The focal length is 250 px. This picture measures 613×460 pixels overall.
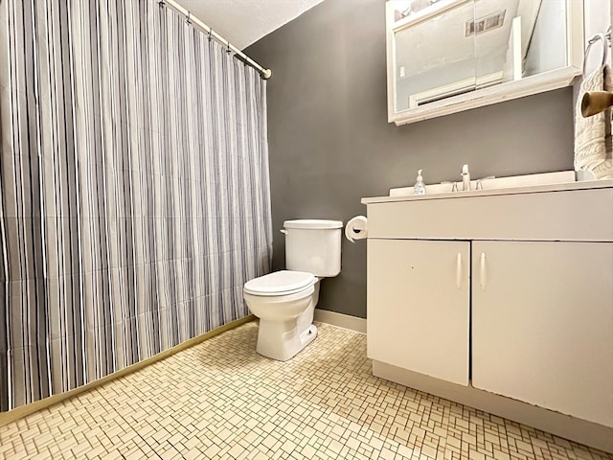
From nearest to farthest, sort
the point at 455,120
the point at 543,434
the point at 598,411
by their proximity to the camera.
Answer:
1. the point at 598,411
2. the point at 543,434
3. the point at 455,120

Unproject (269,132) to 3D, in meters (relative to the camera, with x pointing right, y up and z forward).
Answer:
(-0.30, 0.80, 2.03)

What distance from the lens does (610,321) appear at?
0.71 metres

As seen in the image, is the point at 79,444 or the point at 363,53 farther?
the point at 363,53

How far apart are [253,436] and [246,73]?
84.3 inches

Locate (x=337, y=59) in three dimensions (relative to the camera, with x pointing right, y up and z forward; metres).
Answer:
(0.21, 1.15, 1.67)

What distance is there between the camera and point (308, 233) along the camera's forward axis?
1628 mm

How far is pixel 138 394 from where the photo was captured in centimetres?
109

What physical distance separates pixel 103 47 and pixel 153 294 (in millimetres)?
1173

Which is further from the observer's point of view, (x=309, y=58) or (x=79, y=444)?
(x=309, y=58)

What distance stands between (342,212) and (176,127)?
3.65ft

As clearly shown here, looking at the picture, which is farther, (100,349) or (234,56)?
(234,56)

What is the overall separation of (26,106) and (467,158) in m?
1.91

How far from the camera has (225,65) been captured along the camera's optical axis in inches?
66.1

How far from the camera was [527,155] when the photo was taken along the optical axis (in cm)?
116

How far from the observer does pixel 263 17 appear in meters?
1.83

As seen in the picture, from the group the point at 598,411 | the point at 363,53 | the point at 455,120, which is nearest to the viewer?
the point at 598,411

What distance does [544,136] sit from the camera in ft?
3.68

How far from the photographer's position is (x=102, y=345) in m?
1.10

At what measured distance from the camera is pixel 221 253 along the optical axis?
5.33ft

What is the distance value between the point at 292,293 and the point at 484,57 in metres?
1.50

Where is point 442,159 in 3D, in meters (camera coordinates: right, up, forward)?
(0.74, 0.38, 1.35)

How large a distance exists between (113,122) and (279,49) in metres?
1.39
